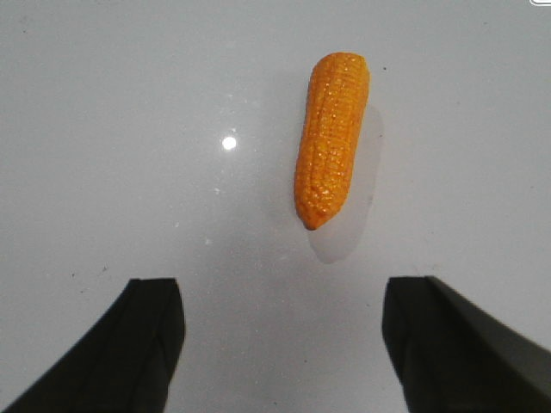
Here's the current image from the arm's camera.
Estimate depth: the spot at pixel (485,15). About 36.3 cm
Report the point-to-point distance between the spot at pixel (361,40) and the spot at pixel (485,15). About 10.6 cm
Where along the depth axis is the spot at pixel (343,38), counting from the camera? About 37.0 cm
